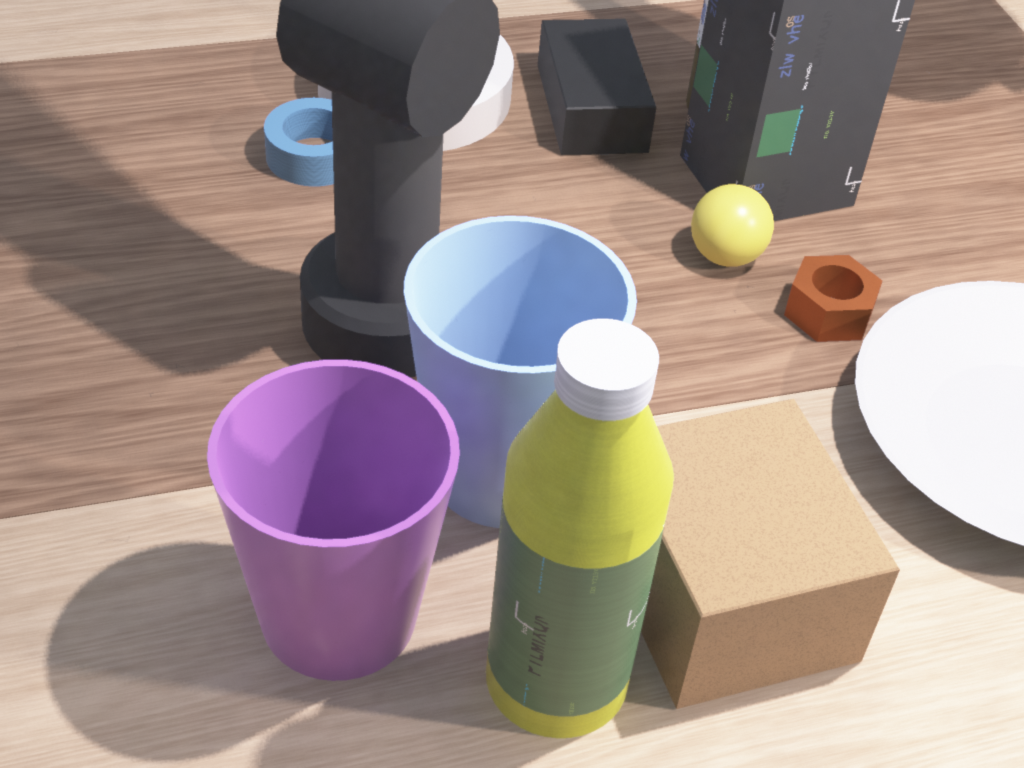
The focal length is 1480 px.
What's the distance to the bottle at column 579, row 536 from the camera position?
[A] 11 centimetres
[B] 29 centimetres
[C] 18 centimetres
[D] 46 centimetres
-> [D]
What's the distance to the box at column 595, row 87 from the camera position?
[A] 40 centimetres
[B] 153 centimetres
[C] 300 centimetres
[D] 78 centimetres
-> [D]
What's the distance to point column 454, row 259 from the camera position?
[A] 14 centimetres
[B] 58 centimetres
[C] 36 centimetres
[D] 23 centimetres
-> [B]
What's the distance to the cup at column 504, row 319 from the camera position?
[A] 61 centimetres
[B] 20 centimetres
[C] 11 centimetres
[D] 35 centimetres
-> [A]
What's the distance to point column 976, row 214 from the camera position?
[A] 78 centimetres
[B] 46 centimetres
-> [A]
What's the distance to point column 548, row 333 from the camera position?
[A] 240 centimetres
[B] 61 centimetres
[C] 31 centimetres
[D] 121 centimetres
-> [B]
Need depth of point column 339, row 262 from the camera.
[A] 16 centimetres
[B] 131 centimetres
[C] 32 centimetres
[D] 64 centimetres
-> [D]
